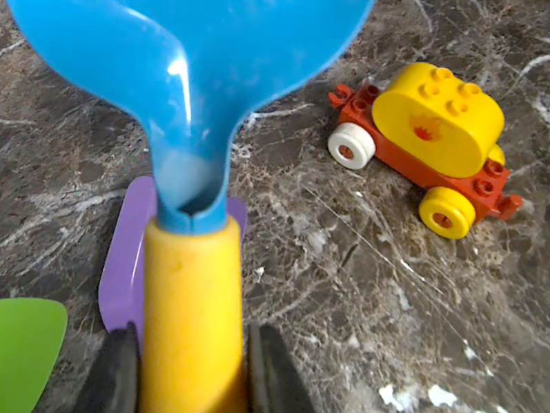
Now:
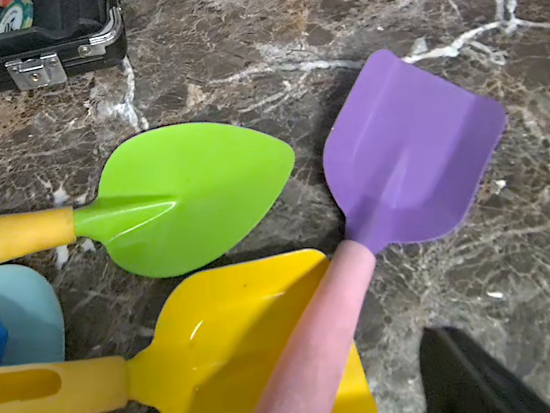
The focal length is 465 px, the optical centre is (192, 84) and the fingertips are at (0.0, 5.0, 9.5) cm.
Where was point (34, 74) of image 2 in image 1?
out of view
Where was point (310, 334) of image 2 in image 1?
out of view
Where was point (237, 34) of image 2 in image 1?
[10, 190]
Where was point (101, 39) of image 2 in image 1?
out of view
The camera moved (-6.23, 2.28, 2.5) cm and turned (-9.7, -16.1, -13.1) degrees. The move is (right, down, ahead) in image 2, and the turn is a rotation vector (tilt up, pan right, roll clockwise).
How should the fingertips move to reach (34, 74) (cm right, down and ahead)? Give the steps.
In image 1: out of view, so can't triangulate
Depth: about 25.5 cm
Right of the camera = (x - centre x) * depth / focal length = (34 - 192) * 25.5 / 465 = -8.7 cm
Down from the camera = (y - centre y) * depth / focal length = (74 - 84) * 25.5 / 465 = -0.5 cm
Offset = (right, down, depth) - fingertips = (-8.7, -0.5, 25.5) - (0.0, 5.0, 9.5) = (-8.7, -5.5, 16.0) cm
Between the fingers? no
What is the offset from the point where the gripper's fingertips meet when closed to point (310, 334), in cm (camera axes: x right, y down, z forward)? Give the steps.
In image 1: out of view, so can't triangulate
Depth: about 18.5 cm
Right of the camera: about 4.7 cm
Down from the camera: about 9.3 cm
Offset = (right, down, depth) - fingertips = (4.7, 9.3, 18.5) - (0.0, 5.0, 9.5) = (4.7, 4.3, 9.0) cm
Between the fingers? no
